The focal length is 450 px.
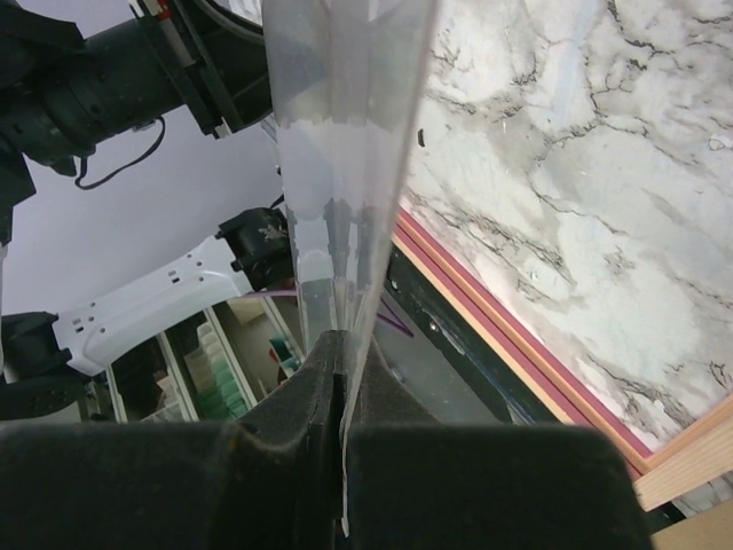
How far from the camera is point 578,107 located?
183 millimetres

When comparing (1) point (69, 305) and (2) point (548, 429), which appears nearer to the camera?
(2) point (548, 429)

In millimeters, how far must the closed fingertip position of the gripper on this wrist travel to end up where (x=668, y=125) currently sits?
132

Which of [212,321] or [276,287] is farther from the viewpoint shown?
[212,321]

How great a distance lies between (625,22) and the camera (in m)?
0.149

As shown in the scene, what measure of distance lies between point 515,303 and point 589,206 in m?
0.117

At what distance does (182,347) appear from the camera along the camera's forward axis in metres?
2.797

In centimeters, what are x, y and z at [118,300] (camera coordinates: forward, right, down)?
(46.7, -26.3, 2.4)

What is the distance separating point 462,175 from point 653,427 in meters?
0.183

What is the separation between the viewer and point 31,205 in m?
0.631

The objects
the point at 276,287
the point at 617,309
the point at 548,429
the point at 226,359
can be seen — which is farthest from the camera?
the point at 226,359

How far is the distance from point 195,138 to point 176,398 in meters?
2.159

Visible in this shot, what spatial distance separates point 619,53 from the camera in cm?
15.7

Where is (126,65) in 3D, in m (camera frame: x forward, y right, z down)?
(0.273, -0.149, -0.130)

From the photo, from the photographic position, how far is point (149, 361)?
2.678m

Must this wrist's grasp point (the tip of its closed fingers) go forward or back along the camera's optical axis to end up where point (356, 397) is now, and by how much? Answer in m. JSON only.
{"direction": "back", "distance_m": 0.062}

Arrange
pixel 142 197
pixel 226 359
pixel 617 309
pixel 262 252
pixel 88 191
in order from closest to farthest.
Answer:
pixel 617 309, pixel 262 252, pixel 88 191, pixel 142 197, pixel 226 359

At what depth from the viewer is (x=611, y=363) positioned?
251 mm

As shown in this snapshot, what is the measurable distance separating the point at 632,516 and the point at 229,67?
0.326 metres

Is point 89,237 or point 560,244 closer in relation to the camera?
point 560,244

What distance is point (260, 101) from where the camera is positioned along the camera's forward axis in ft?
1.044

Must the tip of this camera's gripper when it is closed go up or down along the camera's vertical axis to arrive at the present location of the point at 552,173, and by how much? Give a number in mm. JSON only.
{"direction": "up", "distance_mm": 70}

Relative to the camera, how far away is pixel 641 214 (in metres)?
0.182

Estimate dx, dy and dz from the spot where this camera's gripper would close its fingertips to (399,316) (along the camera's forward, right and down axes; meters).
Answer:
(0.441, 0.045, 0.032)

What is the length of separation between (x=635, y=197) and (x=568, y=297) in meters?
0.086

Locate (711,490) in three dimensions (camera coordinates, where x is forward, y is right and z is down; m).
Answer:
(0.231, 0.178, 0.111)

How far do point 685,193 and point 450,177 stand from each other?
0.515 feet
